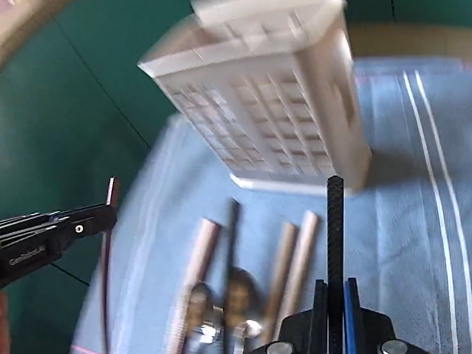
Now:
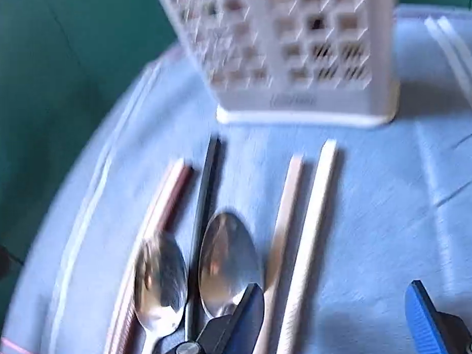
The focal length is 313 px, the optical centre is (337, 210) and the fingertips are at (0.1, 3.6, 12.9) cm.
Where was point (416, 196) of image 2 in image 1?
[369, 256]
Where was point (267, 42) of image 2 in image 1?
[258, 144]
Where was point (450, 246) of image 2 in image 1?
[386, 295]
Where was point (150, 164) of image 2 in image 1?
[187, 219]
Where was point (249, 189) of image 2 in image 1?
[257, 246]
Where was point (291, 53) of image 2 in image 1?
[277, 152]
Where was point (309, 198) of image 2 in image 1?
[296, 257]
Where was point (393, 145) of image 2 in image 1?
[358, 213]
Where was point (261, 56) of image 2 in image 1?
[256, 151]
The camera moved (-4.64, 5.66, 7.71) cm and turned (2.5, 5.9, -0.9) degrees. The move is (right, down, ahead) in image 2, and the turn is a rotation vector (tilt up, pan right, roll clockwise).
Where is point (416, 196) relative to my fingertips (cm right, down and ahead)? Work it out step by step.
Same point in image 1: (369, 256)
Lens distortion: small
Corrected for the turn = (369, 256) rotated by (-2.5, -5.9, 0.9) degrees = (336, 270)
Disparity in x = 336 - 416 = -80 px
Pixels from centre = 336 - 337 = -1 px
Depth = (focal length * move right - pixels from centre * move ahead) / disparity = (313 * (-4.64) - (-1) * 7.71) / (-80) = (-1452.32 - (-7.71)) / (-80) = -1444.61 / (-80) = 18.1 cm
Right of the camera: about 4.7 cm
Down from the camera: about -0.8 cm
From the fingertips = (right, down, depth) - fingertips = (4.7, -0.8, 18.1) - (0.1, 3.6, 12.9) = (4.6, -4.4, 5.2) cm
Is that point where the fingertips would close? no
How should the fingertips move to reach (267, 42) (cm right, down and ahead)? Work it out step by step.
Same point in image 1: (258, 144)
Lens distortion: too large to triangulate
Estimated depth: about 16.7 cm
Right of the camera: about -4.3 cm
Down from the camera: about -10.2 cm
From the fingertips = (right, down, depth) - fingertips = (-4.3, -10.2, 16.7) - (0.1, 3.6, 12.9) = (-4.4, -13.8, 3.8) cm
Is that point where the fingertips would close? no
